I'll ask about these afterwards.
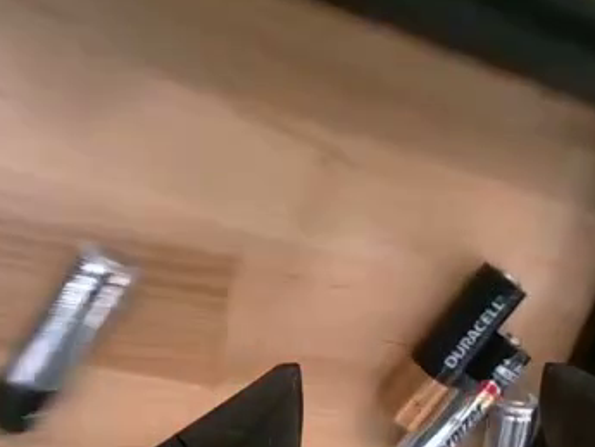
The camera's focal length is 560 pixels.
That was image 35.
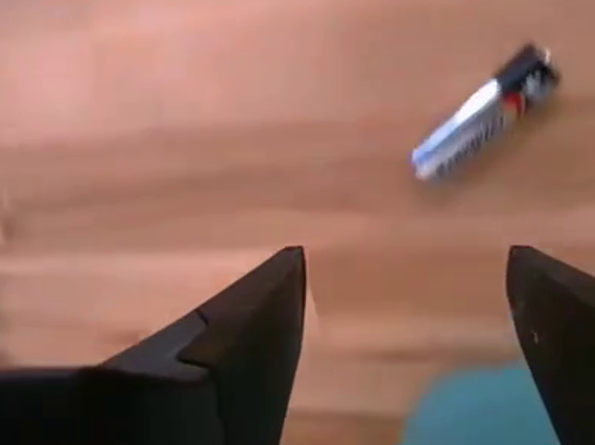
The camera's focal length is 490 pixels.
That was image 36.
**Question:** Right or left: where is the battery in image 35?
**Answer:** right

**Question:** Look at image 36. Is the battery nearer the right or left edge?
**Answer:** right

